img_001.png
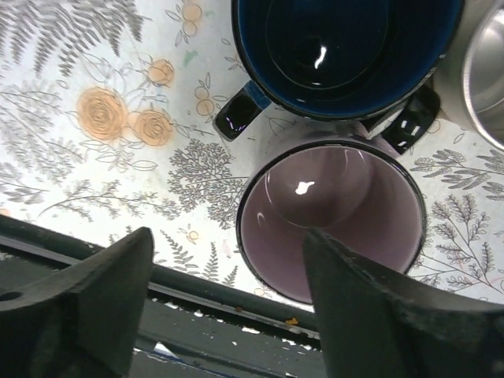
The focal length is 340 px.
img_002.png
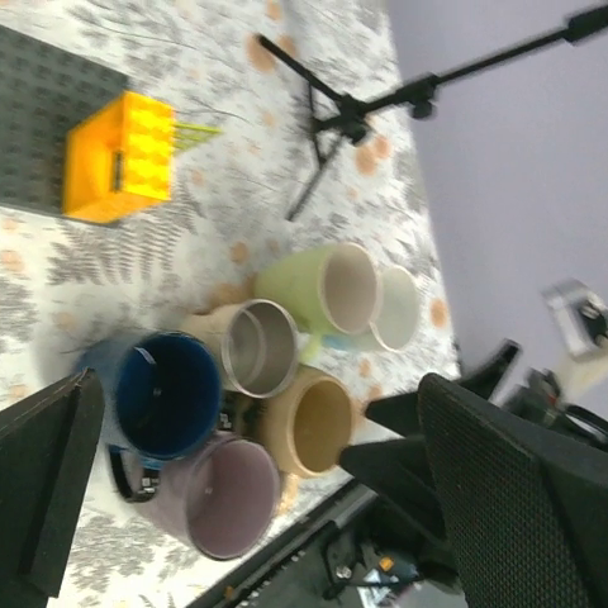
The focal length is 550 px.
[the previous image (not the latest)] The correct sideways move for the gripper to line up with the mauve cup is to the right.
